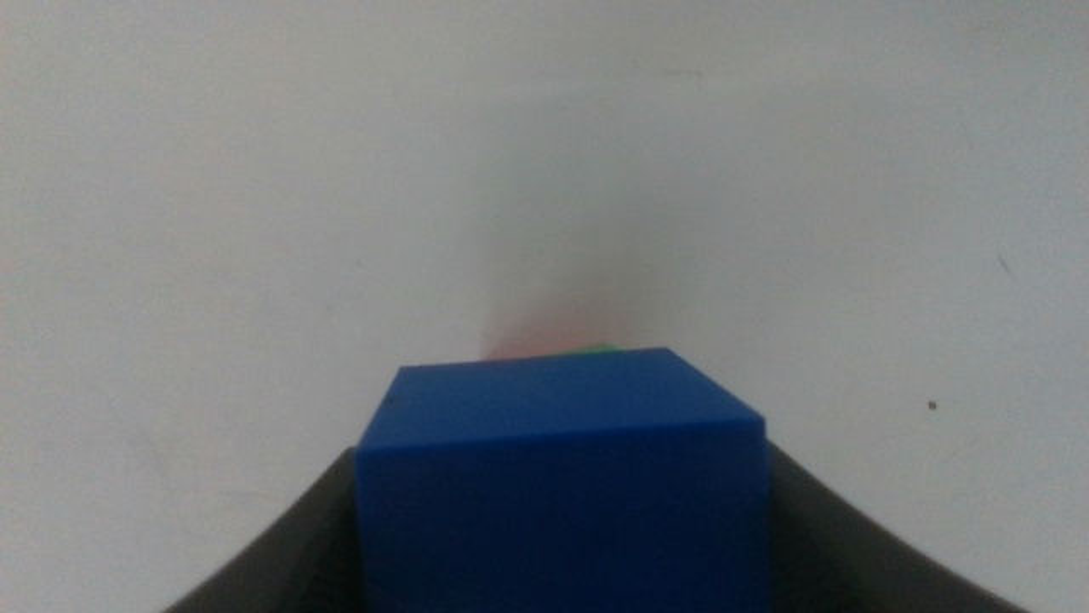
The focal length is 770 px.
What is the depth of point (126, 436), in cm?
27.4
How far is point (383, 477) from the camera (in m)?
0.099
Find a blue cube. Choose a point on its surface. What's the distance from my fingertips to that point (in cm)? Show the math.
Where the fingertips would meet: at (576, 495), depth ≈ 11.9 cm
Blue cube: at (562, 474), depth ≈ 10.4 cm
Forward = object depth - fingertip depth = 10.4 - 11.9 = -1.5 cm
Right of the fingertips ≈ -0.2 cm
Down from the fingertips ≈ -0.6 cm
Distance = √(forward² + right² + down²) = √((-1.5)² + (-0.2)² + (-0.6)²) = 1.6 cm
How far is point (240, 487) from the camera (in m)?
0.274
